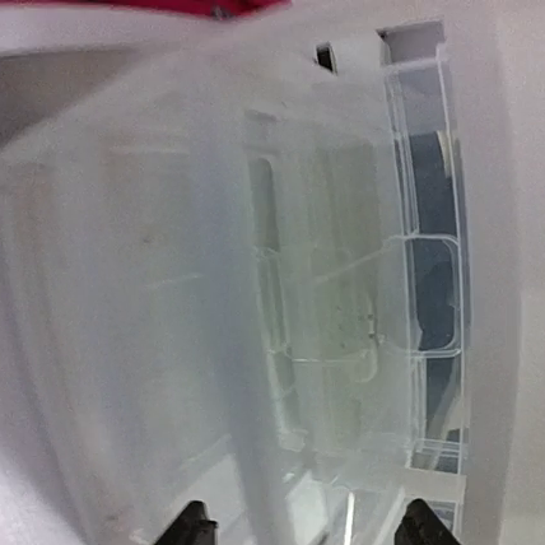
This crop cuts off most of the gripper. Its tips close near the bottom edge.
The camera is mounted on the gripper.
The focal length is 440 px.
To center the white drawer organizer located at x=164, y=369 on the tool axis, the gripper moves 9.3 cm left and 6.9 cm down.
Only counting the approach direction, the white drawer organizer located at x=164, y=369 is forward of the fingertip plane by 16.1 cm.
